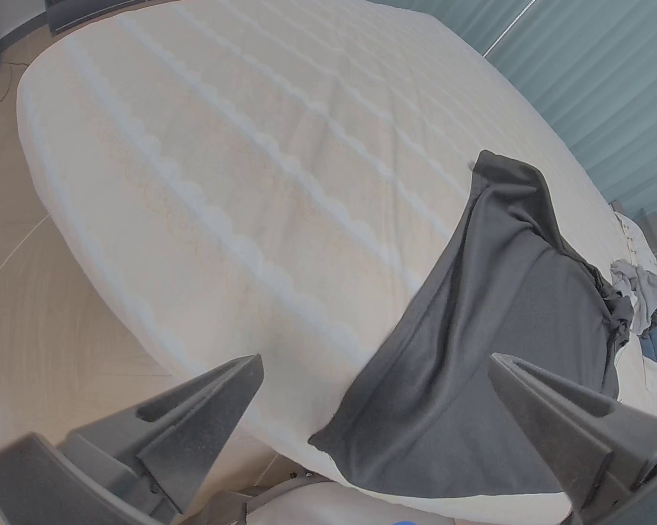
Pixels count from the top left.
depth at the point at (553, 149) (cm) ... 57.9
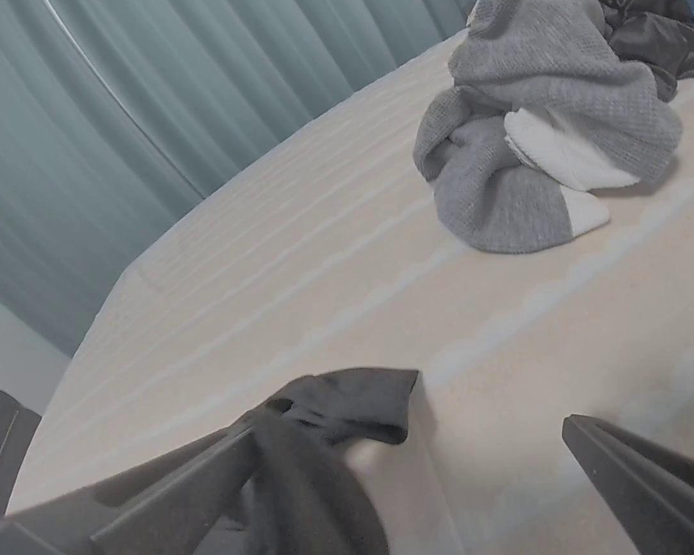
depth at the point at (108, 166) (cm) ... 126.2
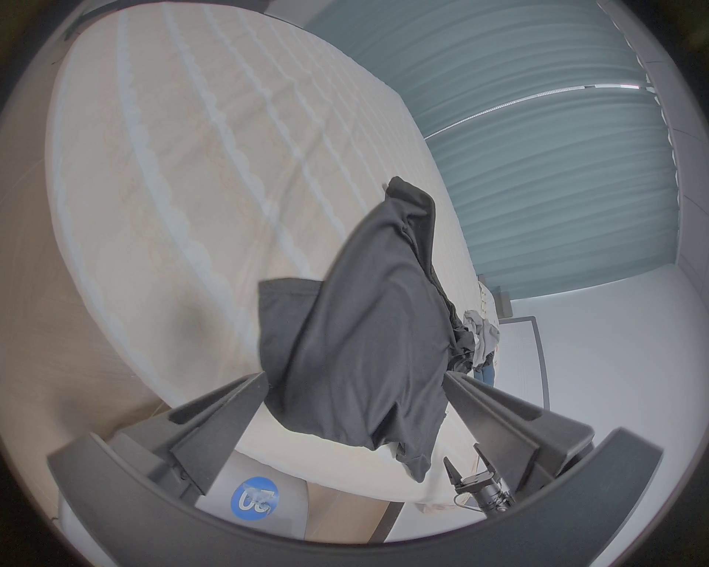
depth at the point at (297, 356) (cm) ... 14.5
